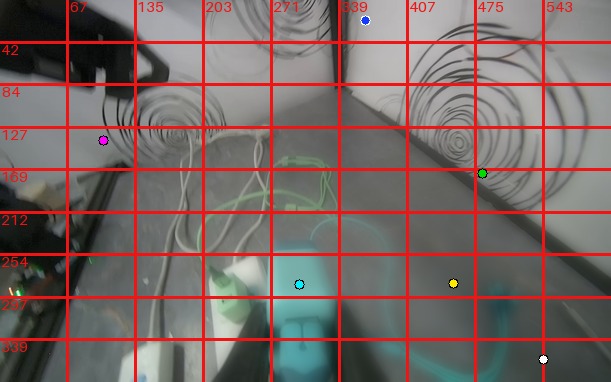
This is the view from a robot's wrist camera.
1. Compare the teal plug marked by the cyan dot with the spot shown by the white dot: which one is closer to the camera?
The teal plug marked by the cyan dot is closest.
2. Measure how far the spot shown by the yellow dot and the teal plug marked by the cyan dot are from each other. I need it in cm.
Straight line: 29.2 centimetres.
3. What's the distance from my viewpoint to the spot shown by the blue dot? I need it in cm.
About 55.2 centimetres from the camera.
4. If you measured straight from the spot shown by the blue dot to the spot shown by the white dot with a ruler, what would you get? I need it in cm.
I get 66.7 centimetres.
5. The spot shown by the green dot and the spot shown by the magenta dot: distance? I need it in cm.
It comes to 91.7 centimetres.
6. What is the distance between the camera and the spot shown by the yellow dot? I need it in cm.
Around 27.6 centimetres.
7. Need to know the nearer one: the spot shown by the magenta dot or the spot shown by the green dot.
That would be the spot shown by the green dot.
